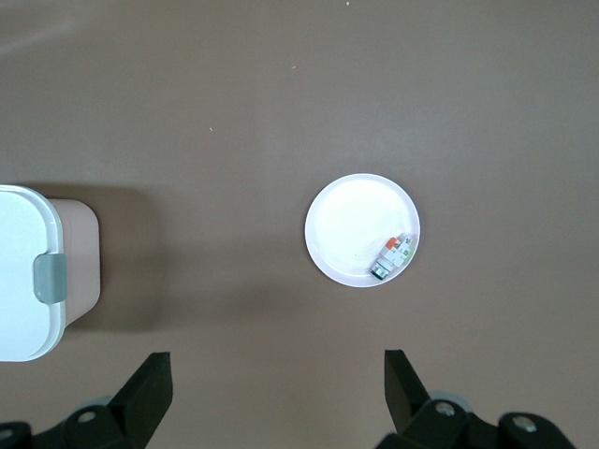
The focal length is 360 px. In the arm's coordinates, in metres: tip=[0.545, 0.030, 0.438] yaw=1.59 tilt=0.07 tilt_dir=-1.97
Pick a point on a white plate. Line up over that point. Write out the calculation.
White plate: pixel (350, 224)
Where the gripper would land: (309, 239)
Gap right in the picture ≈ 0.066 m
Gap up in the picture ≈ 0.023 m
Picture right, in the arm's axes = (cos(yaw), sin(yaw)) = (cos(1.59), sin(1.59)) = (-0.019, 1.000)
Picture up, in the arm's axes = (-sin(yaw), cos(yaw)) = (-1.000, -0.019)
Move = gap right * picture right + gap up * picture up = 0.066 * (-0.019, 1.000) + 0.023 * (-1.000, -0.019) = (-0.024, 0.066) m
New position = tip + move = (0.545, 0.030) + (-0.024, 0.066) = (0.521, 0.096) m
Distance to move = sqrt((-0.024)^2 + 0.066^2) = 0.070 m
Lined up to begin with (within 0.02 m)? 0.070 >= 0.02, so no
